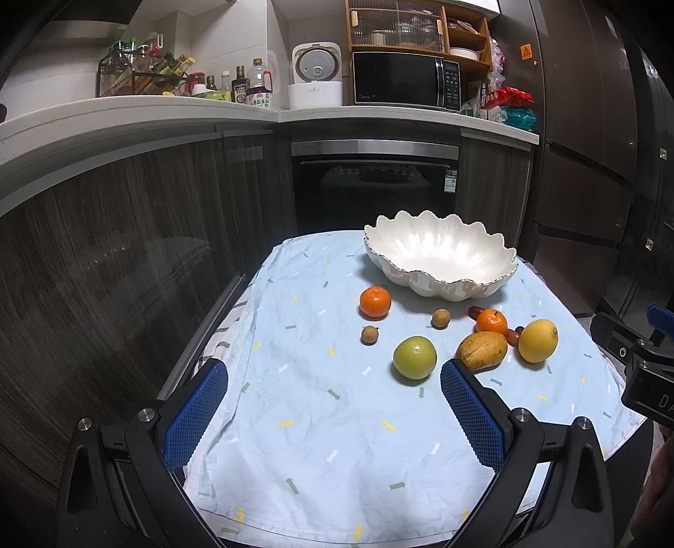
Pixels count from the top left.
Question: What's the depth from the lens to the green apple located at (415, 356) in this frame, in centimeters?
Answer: about 24.9 centimeters

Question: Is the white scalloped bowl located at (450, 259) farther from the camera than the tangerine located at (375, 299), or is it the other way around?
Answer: the white scalloped bowl

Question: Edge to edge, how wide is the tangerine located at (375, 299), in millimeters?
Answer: about 44 millimeters

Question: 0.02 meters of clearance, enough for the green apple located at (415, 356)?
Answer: no

